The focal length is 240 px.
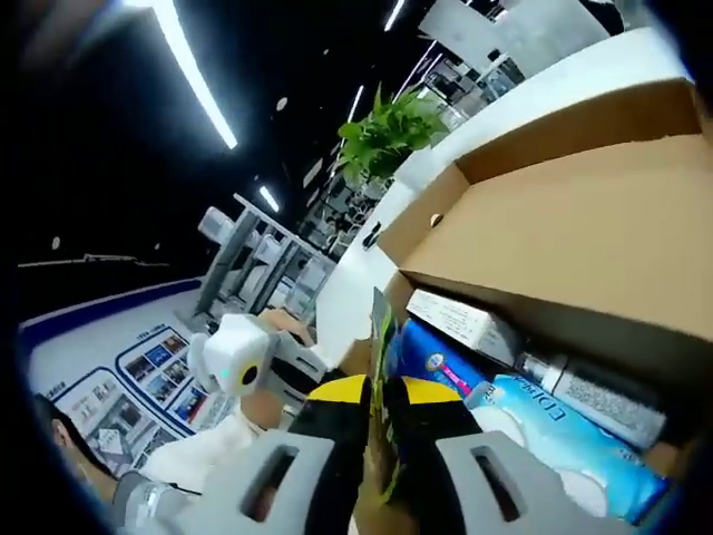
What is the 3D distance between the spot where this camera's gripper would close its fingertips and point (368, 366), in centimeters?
13.1

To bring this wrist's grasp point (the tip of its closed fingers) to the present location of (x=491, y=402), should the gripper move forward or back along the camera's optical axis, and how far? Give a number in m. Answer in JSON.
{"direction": "back", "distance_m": 0.022}

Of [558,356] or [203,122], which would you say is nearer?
[558,356]

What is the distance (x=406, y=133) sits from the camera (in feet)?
1.801

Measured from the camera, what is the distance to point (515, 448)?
47mm

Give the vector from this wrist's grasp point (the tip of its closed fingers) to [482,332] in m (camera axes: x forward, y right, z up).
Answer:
(0.010, 0.058, 0.017)

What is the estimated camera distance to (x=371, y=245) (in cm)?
99.2

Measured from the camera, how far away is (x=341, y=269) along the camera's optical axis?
4.538 ft

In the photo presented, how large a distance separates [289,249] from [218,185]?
61.42 inches

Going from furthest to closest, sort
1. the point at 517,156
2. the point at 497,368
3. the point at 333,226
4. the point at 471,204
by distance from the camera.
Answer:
the point at 333,226, the point at 471,204, the point at 517,156, the point at 497,368

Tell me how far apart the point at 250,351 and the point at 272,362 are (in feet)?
0.145

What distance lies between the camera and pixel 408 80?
401.8cm

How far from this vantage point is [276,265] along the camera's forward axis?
2.266 metres

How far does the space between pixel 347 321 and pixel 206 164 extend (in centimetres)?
270.9

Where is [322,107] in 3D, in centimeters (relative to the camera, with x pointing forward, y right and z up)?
(342.2, -97.1, 300.4)

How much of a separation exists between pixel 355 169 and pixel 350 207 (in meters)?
4.931

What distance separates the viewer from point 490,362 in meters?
0.154

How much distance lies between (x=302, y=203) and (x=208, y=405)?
4.757 metres

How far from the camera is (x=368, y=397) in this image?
95 millimetres

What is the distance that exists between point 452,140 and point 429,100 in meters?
0.431

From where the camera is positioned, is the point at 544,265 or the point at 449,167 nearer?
the point at 544,265

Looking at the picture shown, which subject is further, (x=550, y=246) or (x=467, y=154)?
(x=467, y=154)

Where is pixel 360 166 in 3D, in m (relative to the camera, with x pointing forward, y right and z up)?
(0.651, -0.046, 0.317)

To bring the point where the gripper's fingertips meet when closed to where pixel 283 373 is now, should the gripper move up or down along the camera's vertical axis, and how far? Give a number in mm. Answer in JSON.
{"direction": "down", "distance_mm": 54}

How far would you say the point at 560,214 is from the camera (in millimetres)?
105

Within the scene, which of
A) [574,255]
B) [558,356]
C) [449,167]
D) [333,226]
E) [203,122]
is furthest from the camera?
[333,226]

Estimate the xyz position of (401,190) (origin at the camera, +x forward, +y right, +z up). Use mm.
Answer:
(1259, 144, 464)
